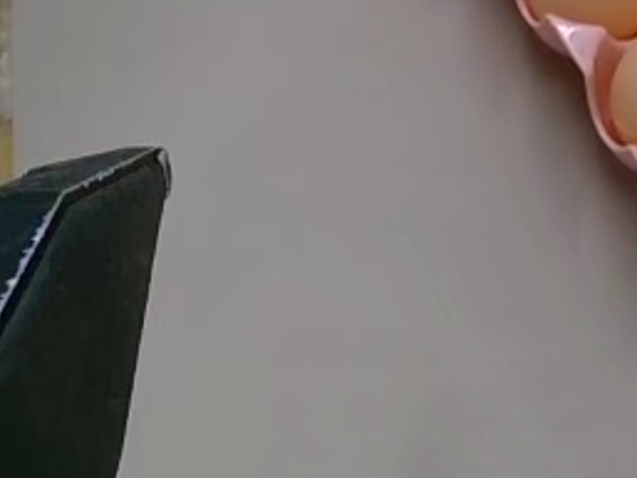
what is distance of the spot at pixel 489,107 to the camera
0.282m
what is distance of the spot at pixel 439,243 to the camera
0.258m
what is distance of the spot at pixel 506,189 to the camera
0.267m
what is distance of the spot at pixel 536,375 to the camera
0.238m
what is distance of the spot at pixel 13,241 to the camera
0.072m
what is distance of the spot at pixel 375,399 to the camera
0.237m
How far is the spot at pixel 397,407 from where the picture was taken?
0.235m
